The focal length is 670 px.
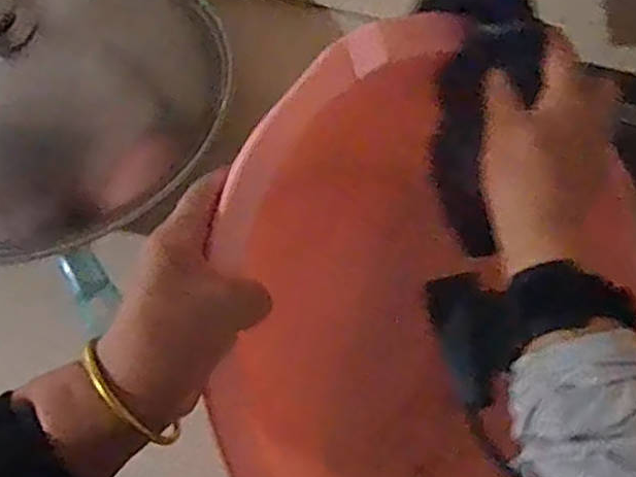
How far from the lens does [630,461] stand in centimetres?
28.6

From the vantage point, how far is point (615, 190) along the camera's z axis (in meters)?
0.490

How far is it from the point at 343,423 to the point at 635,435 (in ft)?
0.845

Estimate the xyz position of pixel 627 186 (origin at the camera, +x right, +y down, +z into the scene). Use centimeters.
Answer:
(23.4, -3.9, 48.7)

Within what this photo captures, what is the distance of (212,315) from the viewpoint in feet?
1.041

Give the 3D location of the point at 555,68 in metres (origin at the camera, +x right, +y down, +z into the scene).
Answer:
(0.143, -0.102, 0.385)

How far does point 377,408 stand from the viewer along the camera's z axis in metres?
0.513

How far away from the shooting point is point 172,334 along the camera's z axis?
0.309 meters

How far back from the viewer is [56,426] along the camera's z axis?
29.2cm

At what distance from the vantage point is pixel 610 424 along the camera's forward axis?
0.291 meters

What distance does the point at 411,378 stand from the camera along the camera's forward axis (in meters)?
0.519

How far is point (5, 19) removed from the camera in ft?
1.722

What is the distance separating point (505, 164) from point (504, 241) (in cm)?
4.3

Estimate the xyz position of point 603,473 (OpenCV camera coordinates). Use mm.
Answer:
(125, 101, 289)
